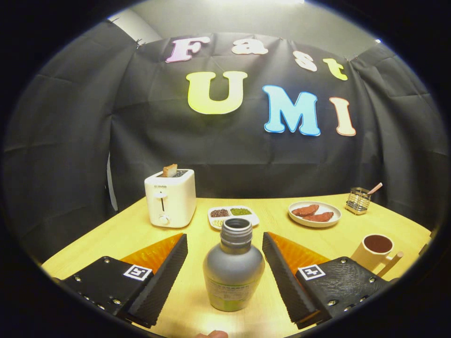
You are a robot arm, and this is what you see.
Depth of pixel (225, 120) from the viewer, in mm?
Roughly 704 mm from the viewpoint.

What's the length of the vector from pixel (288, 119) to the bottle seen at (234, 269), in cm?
It's about 81.7 cm.

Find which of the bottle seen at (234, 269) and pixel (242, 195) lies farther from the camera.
Pixel (242, 195), it's more distant.

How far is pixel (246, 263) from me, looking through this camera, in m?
Around 0.104 m.

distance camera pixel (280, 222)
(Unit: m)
It's about 0.432 m away.

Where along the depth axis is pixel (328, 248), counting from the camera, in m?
I'd estimate 0.270 m.

